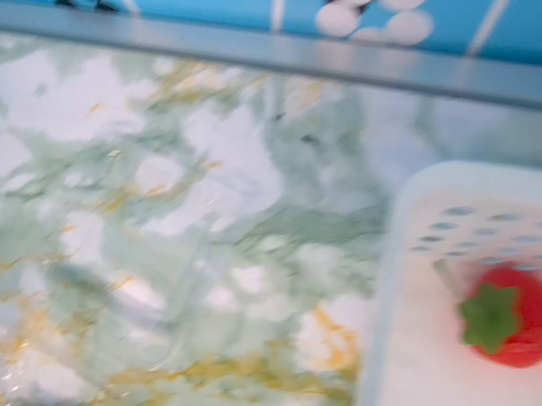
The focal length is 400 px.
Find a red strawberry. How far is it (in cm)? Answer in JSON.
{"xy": [509, 311], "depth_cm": 17.0}
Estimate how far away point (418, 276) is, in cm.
20.0
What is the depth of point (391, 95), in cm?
21.9
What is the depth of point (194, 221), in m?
0.225
